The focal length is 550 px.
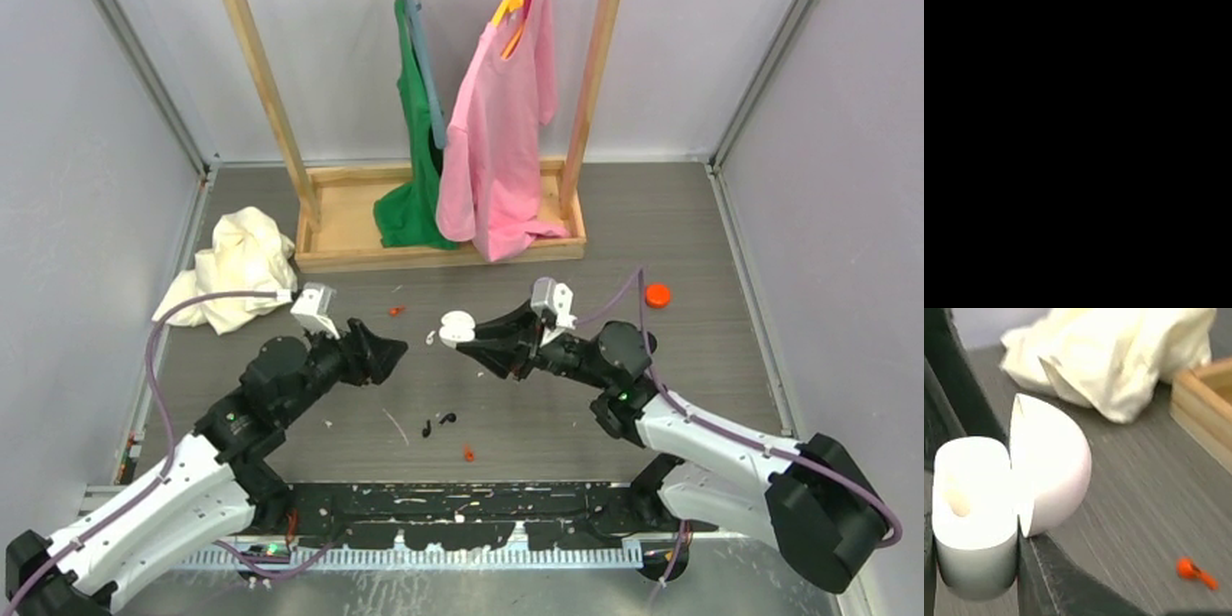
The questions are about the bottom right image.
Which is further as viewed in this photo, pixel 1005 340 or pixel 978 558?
pixel 1005 340

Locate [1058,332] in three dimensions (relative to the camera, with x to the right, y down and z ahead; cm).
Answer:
(-2.2, -13.8, 58.8)

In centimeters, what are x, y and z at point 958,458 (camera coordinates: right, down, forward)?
(-3.3, -0.1, 14.8)

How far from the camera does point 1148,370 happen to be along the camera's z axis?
0.566 meters

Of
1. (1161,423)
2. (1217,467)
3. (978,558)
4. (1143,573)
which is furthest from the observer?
(1161,423)

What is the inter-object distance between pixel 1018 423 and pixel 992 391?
1.659 feet

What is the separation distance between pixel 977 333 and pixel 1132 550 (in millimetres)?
447

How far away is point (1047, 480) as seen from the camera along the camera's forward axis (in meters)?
0.123

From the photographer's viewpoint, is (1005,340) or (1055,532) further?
(1005,340)

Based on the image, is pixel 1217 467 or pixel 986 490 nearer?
pixel 986 490

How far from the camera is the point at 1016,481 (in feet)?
0.446

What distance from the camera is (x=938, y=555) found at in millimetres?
127

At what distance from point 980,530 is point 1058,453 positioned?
0.083 feet

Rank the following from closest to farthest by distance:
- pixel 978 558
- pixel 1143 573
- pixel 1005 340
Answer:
pixel 978 558, pixel 1143 573, pixel 1005 340

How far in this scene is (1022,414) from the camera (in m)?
0.144

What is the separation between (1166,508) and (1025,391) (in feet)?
0.762

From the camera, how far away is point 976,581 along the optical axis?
0.126 m

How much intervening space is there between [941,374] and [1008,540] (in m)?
0.182

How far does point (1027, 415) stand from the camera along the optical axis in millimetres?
138

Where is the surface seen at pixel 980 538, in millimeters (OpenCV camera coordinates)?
(-22, 17, 122)

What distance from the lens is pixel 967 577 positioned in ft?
0.409

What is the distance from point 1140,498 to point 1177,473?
0.049 metres

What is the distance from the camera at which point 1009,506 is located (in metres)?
0.131
